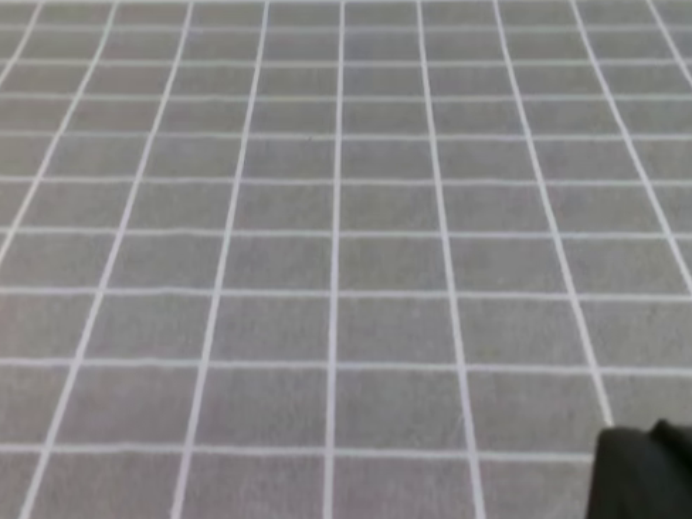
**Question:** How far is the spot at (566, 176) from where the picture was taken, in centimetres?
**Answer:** about 45.7 centimetres

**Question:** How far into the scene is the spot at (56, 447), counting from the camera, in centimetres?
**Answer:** about 30.8 centimetres

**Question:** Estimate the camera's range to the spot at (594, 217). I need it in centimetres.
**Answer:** about 43.1 centimetres

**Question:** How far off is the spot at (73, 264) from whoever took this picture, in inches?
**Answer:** about 15.1 inches

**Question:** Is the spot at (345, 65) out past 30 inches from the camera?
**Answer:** nope

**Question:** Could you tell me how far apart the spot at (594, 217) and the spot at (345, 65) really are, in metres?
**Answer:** about 0.188 metres

